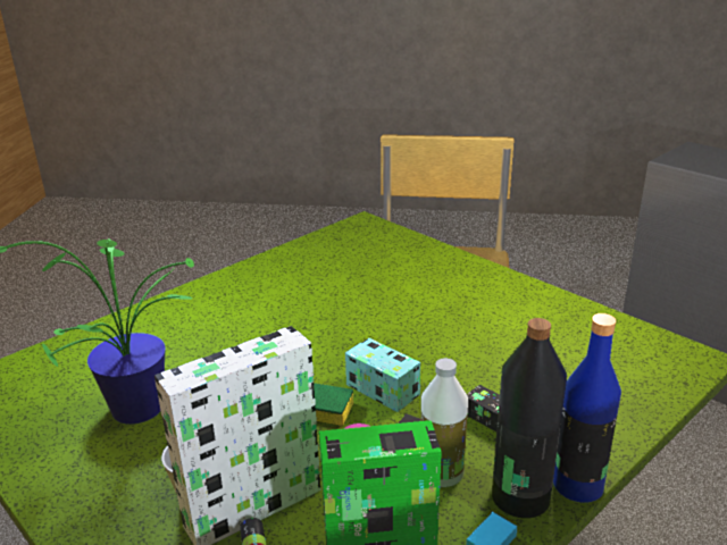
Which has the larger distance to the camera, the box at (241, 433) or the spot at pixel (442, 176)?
spot at pixel (442, 176)
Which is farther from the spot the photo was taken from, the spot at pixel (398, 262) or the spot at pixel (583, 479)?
spot at pixel (398, 262)
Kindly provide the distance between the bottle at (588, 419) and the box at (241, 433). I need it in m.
0.49
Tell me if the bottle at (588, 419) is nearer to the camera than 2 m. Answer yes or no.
Yes
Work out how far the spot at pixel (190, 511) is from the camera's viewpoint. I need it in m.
1.01
